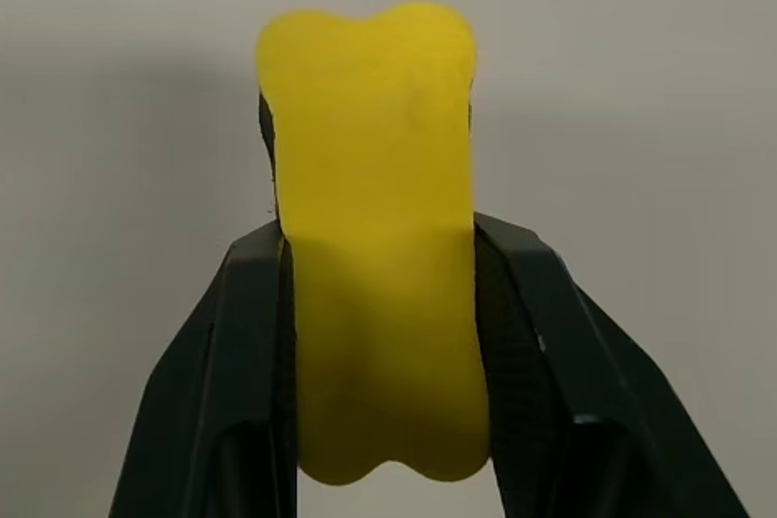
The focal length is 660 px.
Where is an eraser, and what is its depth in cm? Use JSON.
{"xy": [375, 233], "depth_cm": 8.7}
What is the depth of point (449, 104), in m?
0.093
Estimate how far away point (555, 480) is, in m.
0.064
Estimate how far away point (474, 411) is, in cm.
8.2
